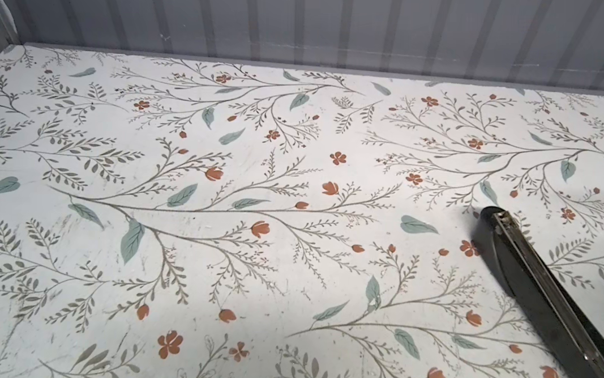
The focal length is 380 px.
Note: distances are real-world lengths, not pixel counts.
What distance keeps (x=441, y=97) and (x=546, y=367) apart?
29.5 centimetres

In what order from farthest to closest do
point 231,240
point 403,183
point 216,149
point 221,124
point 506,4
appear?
point 506,4 > point 221,124 > point 216,149 > point 403,183 > point 231,240

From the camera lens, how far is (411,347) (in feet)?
0.809

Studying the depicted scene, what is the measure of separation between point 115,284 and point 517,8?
49.8 centimetres

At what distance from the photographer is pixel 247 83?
45.0 cm

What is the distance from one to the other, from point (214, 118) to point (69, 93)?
0.519 ft

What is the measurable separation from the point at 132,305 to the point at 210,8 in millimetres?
356

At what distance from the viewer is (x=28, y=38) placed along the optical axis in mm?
535

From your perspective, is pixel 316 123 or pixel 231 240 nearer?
pixel 231 240

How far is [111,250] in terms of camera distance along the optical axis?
294 millimetres

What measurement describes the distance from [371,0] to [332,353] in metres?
0.384

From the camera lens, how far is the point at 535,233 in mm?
315

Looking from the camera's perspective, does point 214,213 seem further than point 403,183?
No

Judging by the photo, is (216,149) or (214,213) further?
(216,149)

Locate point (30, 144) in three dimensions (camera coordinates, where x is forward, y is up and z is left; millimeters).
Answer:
(371, 36, 250)

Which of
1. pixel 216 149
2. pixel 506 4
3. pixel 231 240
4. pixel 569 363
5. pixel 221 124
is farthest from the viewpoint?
pixel 506 4

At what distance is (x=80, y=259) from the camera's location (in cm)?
28.8

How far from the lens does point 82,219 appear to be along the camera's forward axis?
315 millimetres

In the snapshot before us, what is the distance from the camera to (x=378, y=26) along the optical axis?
484mm

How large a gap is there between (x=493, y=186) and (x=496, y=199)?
0.051ft

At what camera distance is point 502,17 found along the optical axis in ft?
1.514

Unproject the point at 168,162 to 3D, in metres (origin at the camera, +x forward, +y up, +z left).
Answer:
(0.361, 0.021, 0.122)

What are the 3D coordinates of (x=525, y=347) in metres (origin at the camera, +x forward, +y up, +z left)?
(0.247, -0.102, -0.154)
